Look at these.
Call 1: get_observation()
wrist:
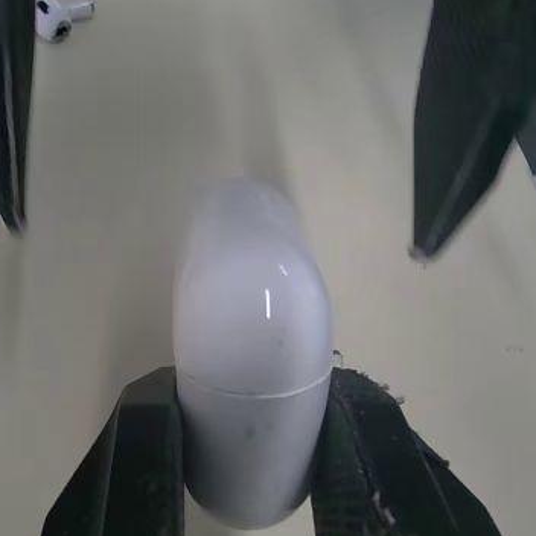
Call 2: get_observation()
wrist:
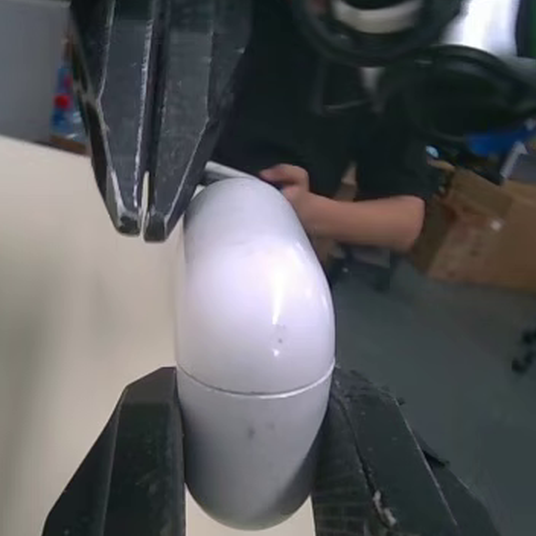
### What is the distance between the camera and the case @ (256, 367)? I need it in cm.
6.9 centimeters

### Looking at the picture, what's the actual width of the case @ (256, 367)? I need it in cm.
2.0 centimeters

